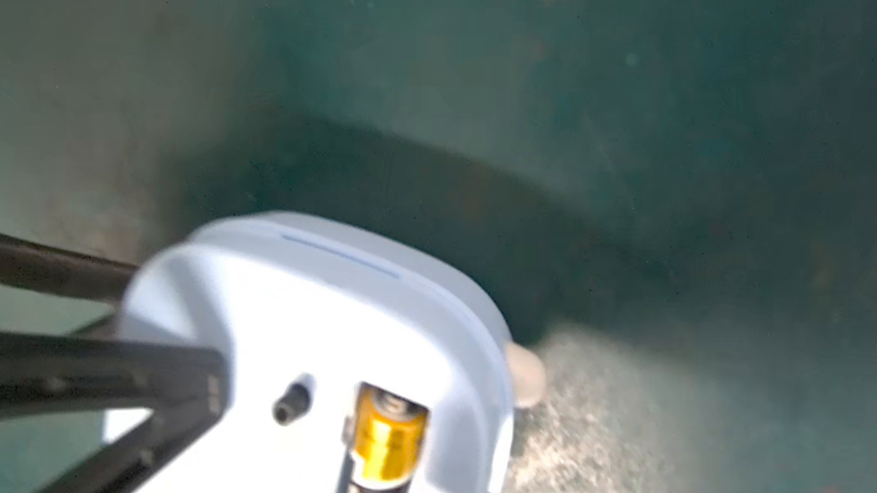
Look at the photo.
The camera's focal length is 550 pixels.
Width of the battery please. I need it in inches.
0.5 in.
depth from camera for the battery
I need it in inches.
4.1 in.
